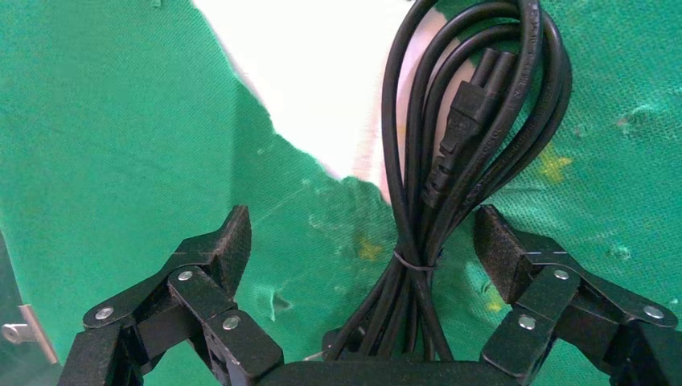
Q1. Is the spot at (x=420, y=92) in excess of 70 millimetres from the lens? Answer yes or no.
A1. yes

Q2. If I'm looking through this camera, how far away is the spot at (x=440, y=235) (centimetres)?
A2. 14.0

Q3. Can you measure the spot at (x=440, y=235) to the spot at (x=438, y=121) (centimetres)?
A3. 4.6

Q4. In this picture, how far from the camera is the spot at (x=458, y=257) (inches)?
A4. 6.5

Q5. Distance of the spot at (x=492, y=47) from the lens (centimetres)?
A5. 12.9

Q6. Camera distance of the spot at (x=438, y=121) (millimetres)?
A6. 143

